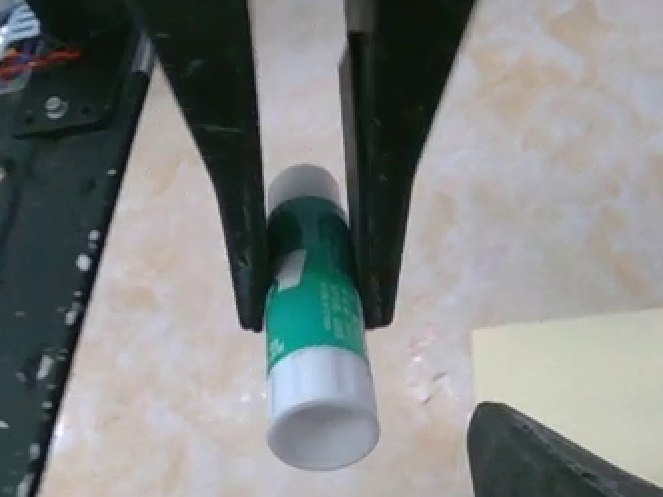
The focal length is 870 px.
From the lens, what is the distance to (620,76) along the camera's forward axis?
1.390ft

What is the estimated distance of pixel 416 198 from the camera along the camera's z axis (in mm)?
414

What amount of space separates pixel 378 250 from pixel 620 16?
0.331m

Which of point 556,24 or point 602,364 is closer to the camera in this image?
point 602,364

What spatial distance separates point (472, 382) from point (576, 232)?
81 mm

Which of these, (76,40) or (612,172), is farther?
(76,40)

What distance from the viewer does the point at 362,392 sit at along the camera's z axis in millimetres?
150

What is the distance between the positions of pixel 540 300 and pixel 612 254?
3.5 cm

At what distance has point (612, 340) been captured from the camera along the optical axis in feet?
1.130

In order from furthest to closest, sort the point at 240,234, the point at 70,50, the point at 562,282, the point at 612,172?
the point at 70,50 > the point at 612,172 > the point at 562,282 > the point at 240,234

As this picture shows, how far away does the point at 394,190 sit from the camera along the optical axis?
156 millimetres

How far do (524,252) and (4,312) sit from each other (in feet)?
0.861

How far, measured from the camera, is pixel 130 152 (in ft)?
1.630

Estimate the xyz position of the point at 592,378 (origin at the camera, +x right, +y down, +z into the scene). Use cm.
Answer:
(9.8, 5.0, 33.7)

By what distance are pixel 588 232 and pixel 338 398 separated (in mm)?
257

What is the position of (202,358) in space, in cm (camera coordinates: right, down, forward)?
(-6.0, 5.1, 39.1)

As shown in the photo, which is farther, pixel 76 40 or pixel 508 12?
pixel 76 40

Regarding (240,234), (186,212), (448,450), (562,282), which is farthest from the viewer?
(186,212)

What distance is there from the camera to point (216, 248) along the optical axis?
0.430 meters

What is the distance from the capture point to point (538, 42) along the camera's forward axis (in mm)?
452

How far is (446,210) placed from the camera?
405 mm

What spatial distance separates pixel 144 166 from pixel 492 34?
0.198 metres

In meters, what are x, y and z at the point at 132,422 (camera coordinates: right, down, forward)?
(-0.090, 0.079, 0.380)
